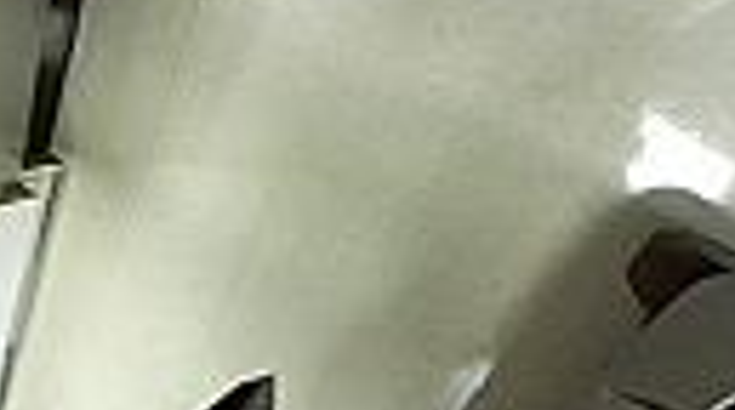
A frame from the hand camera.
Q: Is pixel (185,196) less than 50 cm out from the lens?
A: No.
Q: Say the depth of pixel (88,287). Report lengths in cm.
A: 88 cm or so.
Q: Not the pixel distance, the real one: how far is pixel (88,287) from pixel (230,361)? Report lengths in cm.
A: I'd say 29 cm.
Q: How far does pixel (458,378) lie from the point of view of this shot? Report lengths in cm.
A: That's 69 cm.
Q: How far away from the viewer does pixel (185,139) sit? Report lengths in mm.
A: It's roughly 691 mm from the lens.
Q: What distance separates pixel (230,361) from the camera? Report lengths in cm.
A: I'd say 83 cm.
